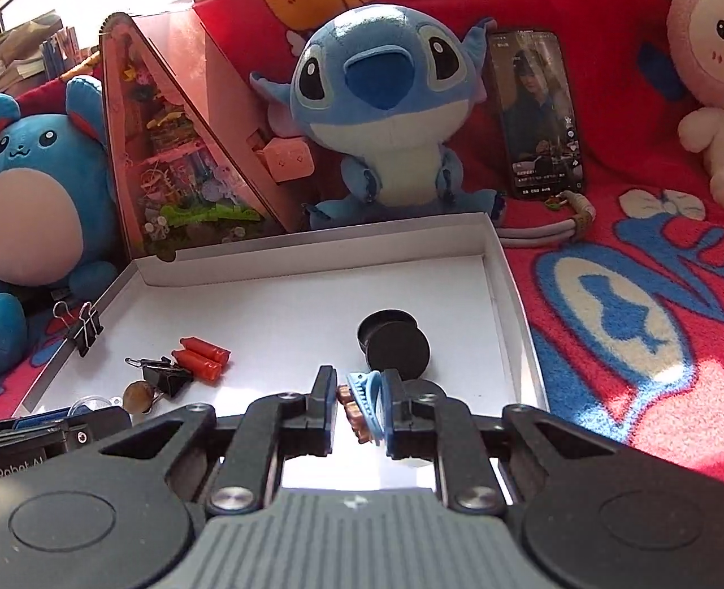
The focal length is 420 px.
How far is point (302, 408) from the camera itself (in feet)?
0.332

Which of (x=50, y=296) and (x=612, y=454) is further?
(x=50, y=296)

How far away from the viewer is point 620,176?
1.126 feet

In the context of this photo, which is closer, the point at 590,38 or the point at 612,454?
the point at 612,454

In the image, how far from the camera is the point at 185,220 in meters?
0.353

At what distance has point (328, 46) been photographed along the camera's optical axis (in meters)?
0.262

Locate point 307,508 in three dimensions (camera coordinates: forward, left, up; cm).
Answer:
(5.5, 0.8, -3.1)

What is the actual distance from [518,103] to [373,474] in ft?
1.078

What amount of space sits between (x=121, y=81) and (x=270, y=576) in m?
0.359

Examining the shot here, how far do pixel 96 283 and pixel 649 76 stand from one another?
603mm

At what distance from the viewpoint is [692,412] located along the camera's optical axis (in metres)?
0.157

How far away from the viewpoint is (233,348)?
26.7cm

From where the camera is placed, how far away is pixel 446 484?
63mm

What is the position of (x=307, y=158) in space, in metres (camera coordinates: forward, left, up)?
(0.335, 0.045, 0.112)

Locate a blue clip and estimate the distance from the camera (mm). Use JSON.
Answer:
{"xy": [369, 403], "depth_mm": 122}

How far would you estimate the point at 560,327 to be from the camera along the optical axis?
0.225 metres

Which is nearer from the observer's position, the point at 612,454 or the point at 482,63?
the point at 612,454

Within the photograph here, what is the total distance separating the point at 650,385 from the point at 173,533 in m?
0.219
